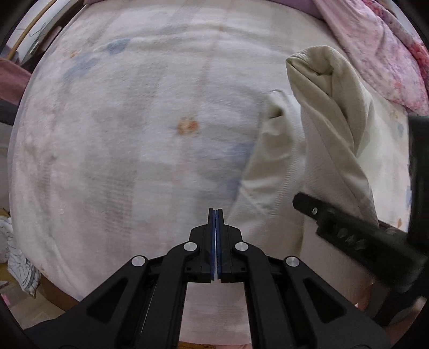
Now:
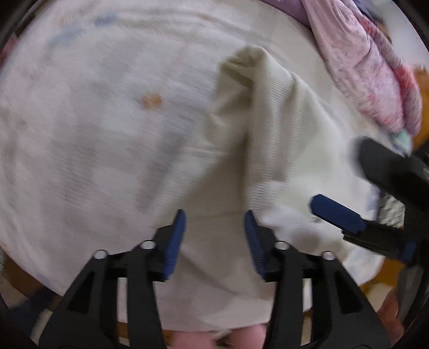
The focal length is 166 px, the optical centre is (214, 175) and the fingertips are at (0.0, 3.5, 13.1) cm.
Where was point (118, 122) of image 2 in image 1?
[155, 152]
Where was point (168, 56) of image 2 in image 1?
[191, 75]
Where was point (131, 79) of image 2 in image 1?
[158, 105]
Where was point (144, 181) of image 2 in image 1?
[190, 210]
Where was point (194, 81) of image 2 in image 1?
[225, 99]
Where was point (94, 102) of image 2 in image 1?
[124, 133]
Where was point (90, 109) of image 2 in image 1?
[121, 141]
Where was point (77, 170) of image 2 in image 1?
[116, 202]
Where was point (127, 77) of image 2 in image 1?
[153, 103]
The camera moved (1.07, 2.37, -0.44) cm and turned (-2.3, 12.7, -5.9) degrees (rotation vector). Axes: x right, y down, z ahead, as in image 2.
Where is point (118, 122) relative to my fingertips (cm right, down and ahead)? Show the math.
Same point in image 1: (155, 152)
Lens distortion: too large to triangulate
Estimated depth ≈ 19.9 cm
Right of the camera ≈ -13.7 cm
Down from the camera ≈ -7.5 cm
Offset = (right, down, depth) - fingertips = (-13.7, -7.5, 19.9) - (0.0, 3.5, 13.1) = (-13.7, -11.0, 6.8) cm
Is that point where the fingertips would close? no
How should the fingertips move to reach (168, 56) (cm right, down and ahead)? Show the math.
Same point in image 1: (191, 75)
Lens distortion: too large to triangulate
Estimated depth ≈ 21.5 cm
Right of the camera ≈ -7.8 cm
Down from the camera ≈ -19.7 cm
Offset = (right, down, depth) - fingertips = (-7.8, -19.7, 21.5) - (0.0, 3.5, 13.1) = (-7.8, -23.2, 8.4) cm
Is that point where the fingertips would close? no
